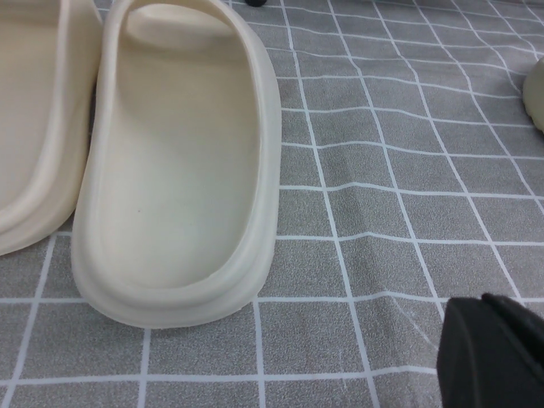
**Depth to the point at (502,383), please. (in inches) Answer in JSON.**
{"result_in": 3.3}

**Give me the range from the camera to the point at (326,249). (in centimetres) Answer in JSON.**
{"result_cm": 27.2}

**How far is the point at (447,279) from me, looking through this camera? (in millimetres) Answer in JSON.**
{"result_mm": 269}

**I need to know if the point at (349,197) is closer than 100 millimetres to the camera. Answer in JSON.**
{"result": false}

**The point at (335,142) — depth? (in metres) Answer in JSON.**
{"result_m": 0.338}

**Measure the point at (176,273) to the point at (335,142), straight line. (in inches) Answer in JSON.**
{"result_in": 6.2}

